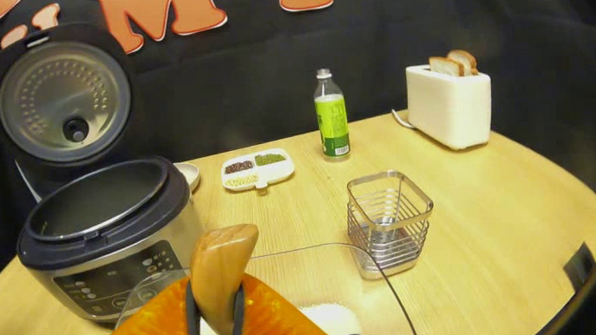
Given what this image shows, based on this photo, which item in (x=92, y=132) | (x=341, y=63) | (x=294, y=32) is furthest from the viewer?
(x=341, y=63)

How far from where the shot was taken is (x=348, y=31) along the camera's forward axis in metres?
0.721

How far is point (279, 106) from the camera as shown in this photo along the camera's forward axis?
787 millimetres

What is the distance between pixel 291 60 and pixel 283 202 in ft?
1.524

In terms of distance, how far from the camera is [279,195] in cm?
53.2

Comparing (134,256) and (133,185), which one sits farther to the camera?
(133,185)

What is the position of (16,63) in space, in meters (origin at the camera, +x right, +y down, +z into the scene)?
(-0.326, -0.145, 0.178)

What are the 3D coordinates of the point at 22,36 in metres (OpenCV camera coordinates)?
(-0.827, -0.482, 0.446)

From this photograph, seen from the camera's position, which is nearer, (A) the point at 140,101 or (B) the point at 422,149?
(A) the point at 140,101

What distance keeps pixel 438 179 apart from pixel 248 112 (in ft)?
1.785

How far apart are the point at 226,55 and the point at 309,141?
1.148ft

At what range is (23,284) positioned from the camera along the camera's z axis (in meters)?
0.291

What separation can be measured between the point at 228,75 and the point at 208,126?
0.584ft

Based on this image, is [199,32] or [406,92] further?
[406,92]

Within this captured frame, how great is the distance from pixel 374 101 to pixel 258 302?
2.747 feet

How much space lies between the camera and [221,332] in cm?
10.3

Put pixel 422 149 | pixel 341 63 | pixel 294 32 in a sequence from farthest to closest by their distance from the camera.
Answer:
1. pixel 341 63
2. pixel 294 32
3. pixel 422 149

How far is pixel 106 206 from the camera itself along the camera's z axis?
345 millimetres

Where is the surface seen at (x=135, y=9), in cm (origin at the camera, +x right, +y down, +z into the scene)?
(-40.4, -49.6, 54.2)

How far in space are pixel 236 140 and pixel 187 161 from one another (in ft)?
0.563

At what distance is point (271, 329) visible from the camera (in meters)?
0.088

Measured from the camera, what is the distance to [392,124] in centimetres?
77.3

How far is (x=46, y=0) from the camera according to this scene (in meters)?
0.421
